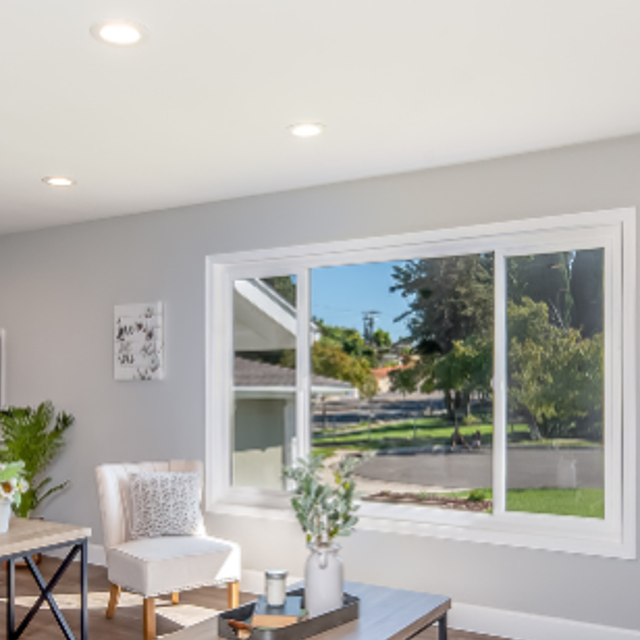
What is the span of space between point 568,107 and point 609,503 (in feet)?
5.98

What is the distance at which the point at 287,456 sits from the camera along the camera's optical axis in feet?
15.8

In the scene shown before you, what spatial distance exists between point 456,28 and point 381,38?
240mm

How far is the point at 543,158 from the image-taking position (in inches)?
157

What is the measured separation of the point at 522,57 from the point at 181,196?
254 centimetres

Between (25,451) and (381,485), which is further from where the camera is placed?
(25,451)

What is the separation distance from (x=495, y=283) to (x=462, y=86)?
1.31m

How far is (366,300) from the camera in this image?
4619mm

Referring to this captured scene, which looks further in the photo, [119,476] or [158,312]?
[158,312]

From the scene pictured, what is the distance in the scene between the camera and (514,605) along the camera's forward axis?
3880 millimetres

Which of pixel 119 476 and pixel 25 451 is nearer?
pixel 119 476

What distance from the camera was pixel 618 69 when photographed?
301 centimetres

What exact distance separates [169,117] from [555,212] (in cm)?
187

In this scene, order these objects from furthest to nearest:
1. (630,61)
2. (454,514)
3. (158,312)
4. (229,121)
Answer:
(158,312)
(454,514)
(229,121)
(630,61)

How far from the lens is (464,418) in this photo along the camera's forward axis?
167 inches

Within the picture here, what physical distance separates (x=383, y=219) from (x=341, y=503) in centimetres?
214

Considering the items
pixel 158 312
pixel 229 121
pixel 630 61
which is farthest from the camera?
pixel 158 312

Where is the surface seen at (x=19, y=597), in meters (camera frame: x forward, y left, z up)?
(4.54, 1.83, -1.69)

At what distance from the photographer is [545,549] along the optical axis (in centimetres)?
382

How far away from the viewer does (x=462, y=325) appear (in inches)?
169

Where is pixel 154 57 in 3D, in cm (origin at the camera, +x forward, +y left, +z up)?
(282, 57, 89)

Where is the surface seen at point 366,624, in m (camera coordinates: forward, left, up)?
(2.63, -0.16, -1.06)

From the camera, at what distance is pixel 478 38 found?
2.73 meters
